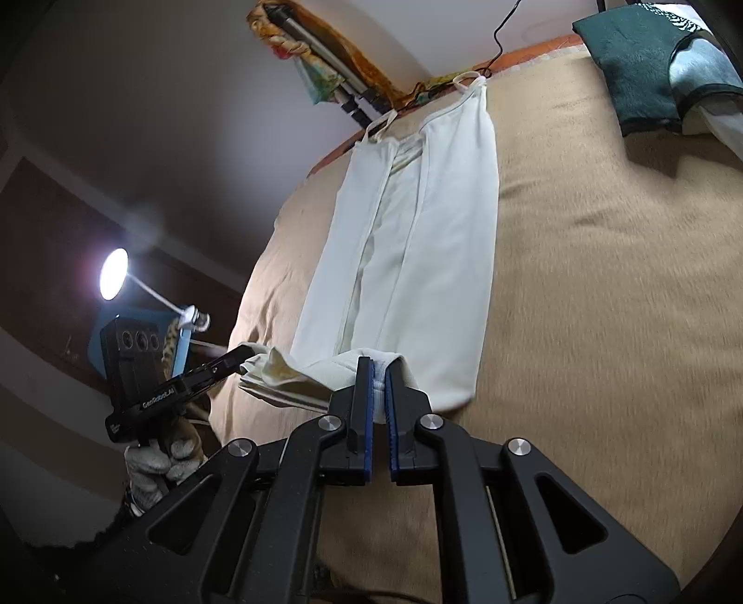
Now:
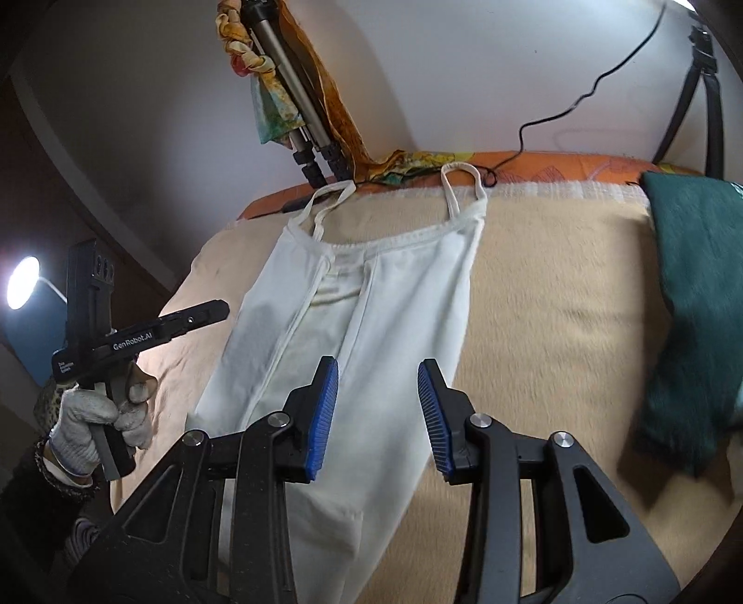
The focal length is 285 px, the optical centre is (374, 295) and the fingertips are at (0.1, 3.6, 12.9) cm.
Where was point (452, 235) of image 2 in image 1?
[469, 98]
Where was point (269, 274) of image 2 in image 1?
[352, 174]
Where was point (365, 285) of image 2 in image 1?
[424, 144]
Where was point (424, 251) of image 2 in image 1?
[456, 113]
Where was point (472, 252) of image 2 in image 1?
[484, 100]
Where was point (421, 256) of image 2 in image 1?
[455, 115]
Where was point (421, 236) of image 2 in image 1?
[451, 107]
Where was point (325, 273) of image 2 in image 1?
[395, 154]
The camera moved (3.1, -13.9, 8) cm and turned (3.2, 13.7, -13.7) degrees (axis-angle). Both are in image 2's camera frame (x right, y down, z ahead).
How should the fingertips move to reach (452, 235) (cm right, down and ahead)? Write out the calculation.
Match in image 1: (469, 98)
Lens distortion: too large to triangulate
Depth ≈ 21.3 cm
Right of the camera ≈ 6.1 cm
Down from the camera ≈ -4.7 cm
Offset = (right, down, depth) - fingertips = (6.1, -4.7, 21.3) - (0.1, 3.6, 12.9) = (6.0, -8.3, 8.4) cm
Would the fingertips close on that exact spot? no
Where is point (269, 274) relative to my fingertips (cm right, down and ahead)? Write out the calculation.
Match in image 1: (352, 174)
Lens distortion: too large to triangulate
Depth ≈ 29.0 cm
Right of the camera ≈ -11.3 cm
Down from the camera ≈ -2.2 cm
Offset = (right, down, depth) - fingertips = (-11.3, -2.2, 29.0) - (0.1, 3.6, 12.9) = (-11.4, -5.8, 16.1) cm
Would the fingertips close on that exact spot? no
